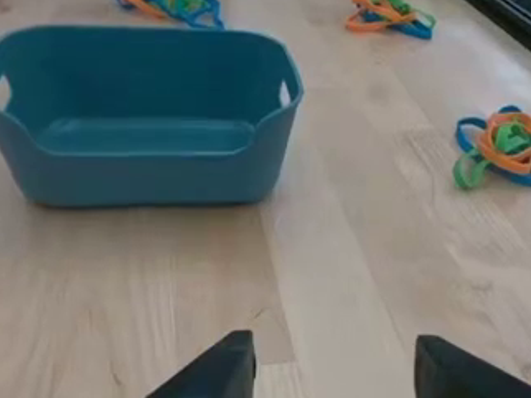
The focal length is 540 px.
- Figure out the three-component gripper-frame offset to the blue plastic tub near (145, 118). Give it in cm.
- left by 10.1 cm / up by 2.2 cm / forward by 25.0 cm
